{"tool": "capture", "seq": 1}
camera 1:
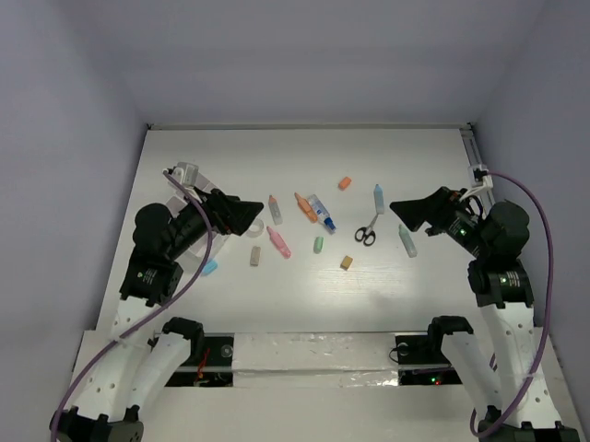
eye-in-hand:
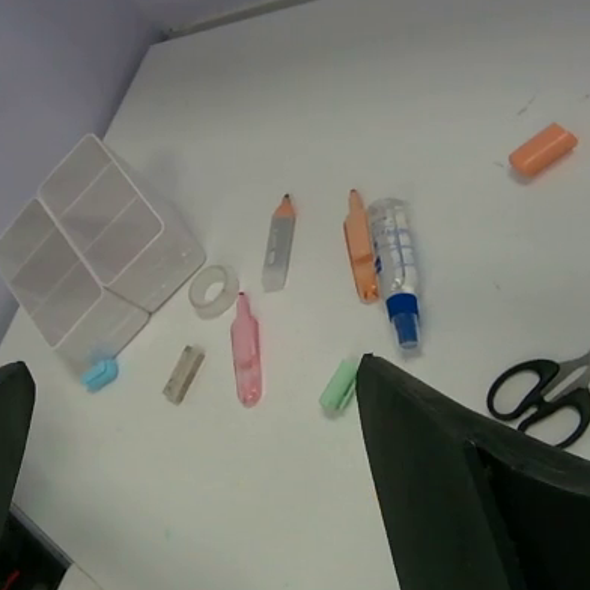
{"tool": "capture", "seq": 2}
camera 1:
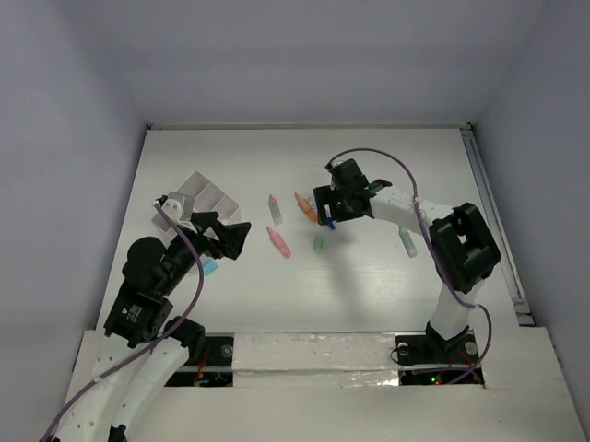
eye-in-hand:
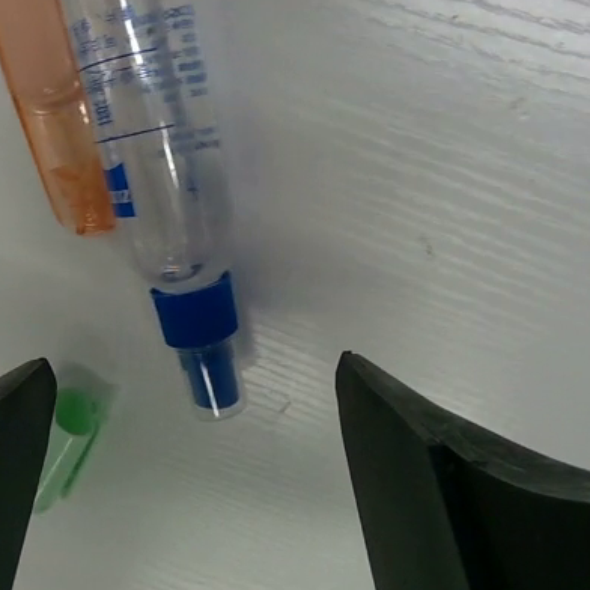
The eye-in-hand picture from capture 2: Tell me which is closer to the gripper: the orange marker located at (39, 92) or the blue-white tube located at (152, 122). the blue-white tube
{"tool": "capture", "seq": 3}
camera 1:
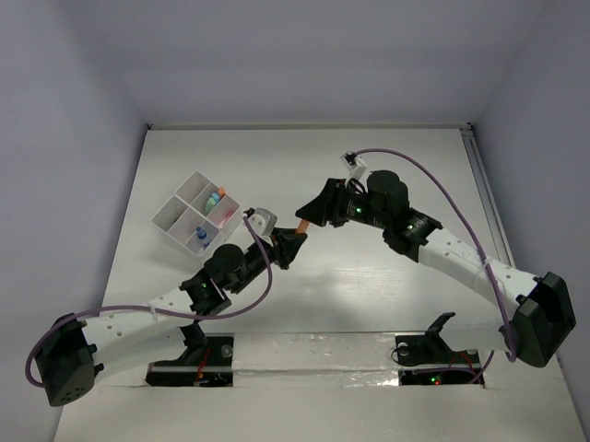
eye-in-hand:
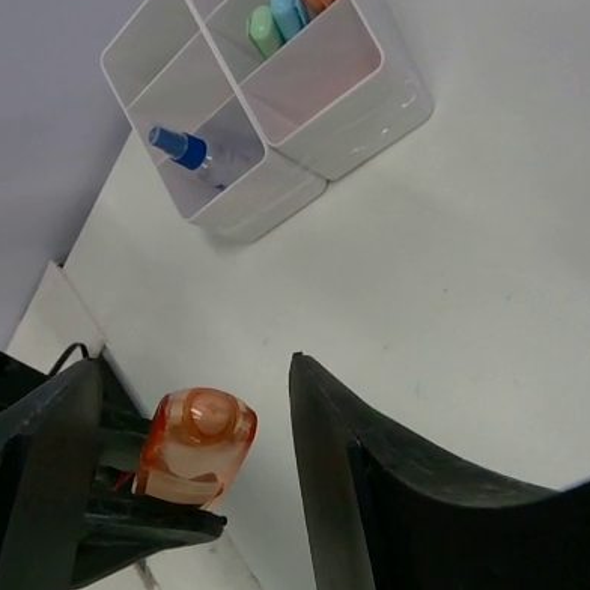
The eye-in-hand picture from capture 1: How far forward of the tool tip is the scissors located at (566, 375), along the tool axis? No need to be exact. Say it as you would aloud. eleven centimetres
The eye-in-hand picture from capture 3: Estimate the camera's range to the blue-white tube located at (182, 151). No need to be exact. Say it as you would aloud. forty-one centimetres
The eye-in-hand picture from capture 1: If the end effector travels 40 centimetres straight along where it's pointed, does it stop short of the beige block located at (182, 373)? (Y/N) N
